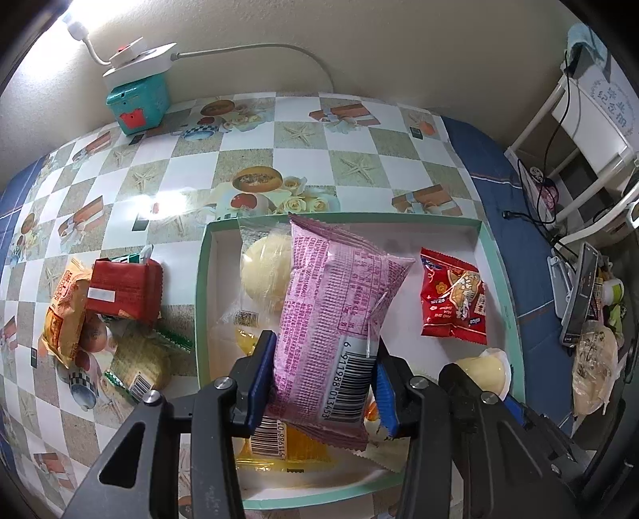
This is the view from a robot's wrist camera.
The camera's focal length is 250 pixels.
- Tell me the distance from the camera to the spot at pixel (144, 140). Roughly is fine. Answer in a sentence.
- The spot at pixel (144, 140) lies at roughly 0.25 m from the camera.
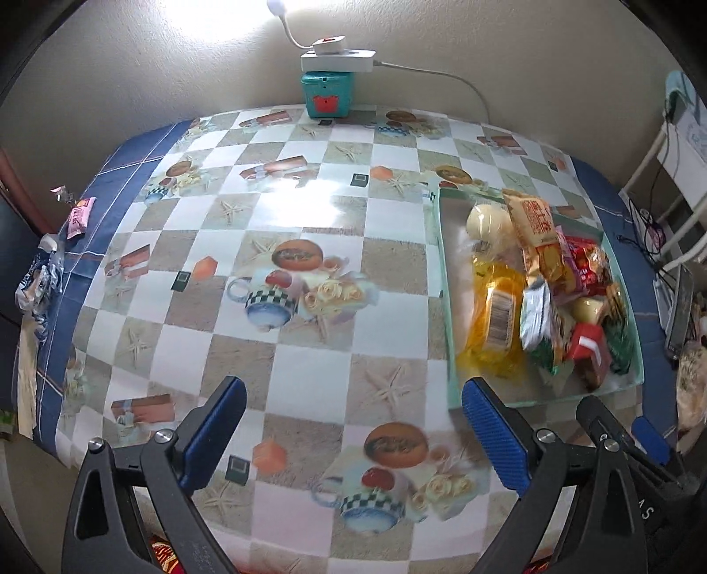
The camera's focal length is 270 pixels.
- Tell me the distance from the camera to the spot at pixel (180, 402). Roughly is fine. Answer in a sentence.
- The spot at pixel (180, 402) lies at roughly 0.20 m from the camera.
